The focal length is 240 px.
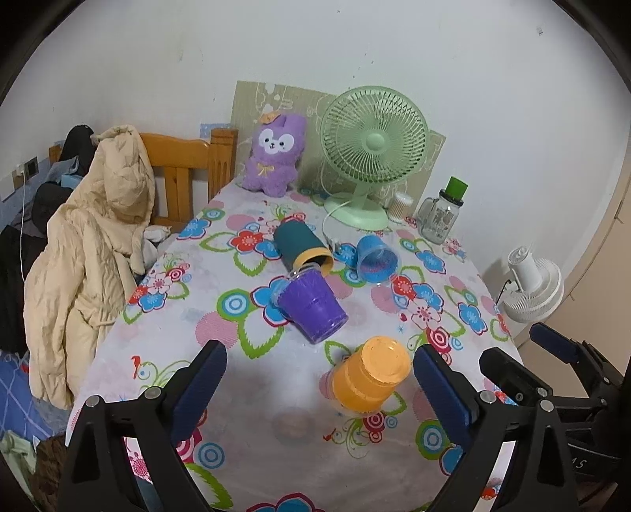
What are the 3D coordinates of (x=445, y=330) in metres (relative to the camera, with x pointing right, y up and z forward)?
(0.222, -0.096, 0.374)

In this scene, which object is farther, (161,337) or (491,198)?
(491,198)

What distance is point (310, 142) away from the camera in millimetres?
592

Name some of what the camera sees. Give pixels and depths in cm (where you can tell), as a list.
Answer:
- beige coat (90, 243)
- orange cup (371, 379): 20.0 cm
- purple cup (311, 307): 28.0 cm
- blue cup (375, 258)
- purple plush toy (276, 158): 53.2 cm
- green desk fan (371, 158): 42.3 cm

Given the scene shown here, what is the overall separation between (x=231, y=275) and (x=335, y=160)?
308 mm

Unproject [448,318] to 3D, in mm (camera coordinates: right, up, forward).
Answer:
(240, -80, 398)

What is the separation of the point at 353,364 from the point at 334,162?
1.327ft

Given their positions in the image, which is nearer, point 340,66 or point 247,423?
point 247,423

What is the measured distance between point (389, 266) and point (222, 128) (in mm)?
552

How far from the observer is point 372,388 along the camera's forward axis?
0.206 m

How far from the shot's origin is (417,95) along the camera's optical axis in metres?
0.479

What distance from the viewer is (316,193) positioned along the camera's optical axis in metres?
0.664

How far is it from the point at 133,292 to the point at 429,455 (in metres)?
0.571

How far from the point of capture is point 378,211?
0.620 metres

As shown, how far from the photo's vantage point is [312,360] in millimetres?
285

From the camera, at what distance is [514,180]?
1.929 feet

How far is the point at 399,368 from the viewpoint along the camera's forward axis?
0.209 meters

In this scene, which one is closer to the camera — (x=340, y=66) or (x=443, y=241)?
(x=340, y=66)
